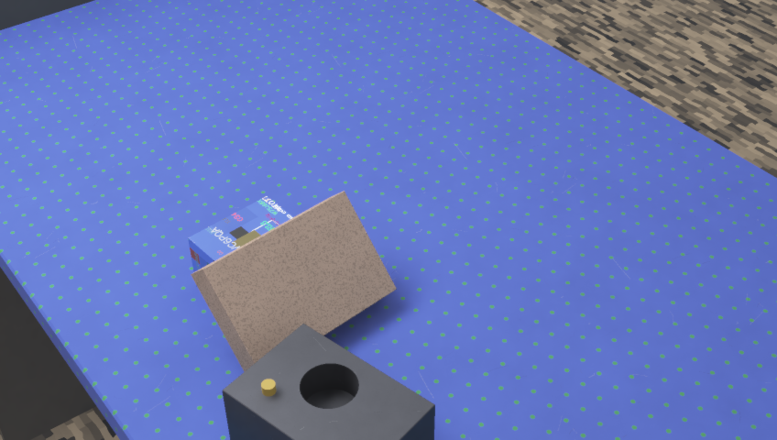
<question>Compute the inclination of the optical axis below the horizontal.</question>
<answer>40 deg</answer>
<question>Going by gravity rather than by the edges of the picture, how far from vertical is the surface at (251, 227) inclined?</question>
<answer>90 deg</answer>
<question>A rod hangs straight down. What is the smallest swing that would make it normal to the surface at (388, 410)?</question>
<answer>0 deg</answer>
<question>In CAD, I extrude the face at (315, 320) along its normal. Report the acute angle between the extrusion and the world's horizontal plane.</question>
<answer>44 deg</answer>
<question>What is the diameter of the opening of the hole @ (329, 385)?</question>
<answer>4.0 centimeters</answer>
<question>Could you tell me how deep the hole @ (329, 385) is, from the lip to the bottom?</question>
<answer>2.6 centimeters</answer>
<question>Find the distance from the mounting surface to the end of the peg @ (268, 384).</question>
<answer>0.7 centimeters</answer>
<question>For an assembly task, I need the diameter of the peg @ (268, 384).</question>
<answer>0.9 centimeters</answer>
